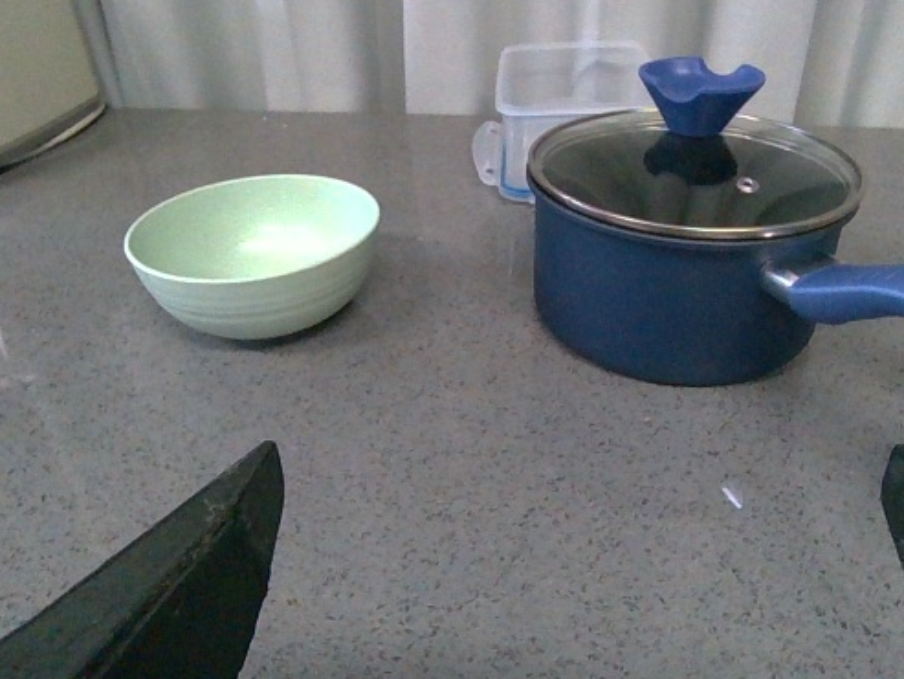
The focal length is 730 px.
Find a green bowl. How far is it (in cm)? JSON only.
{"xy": [253, 257], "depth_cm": 44.9}
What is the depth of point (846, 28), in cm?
68.7
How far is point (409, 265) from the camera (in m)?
0.467
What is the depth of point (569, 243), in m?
0.348
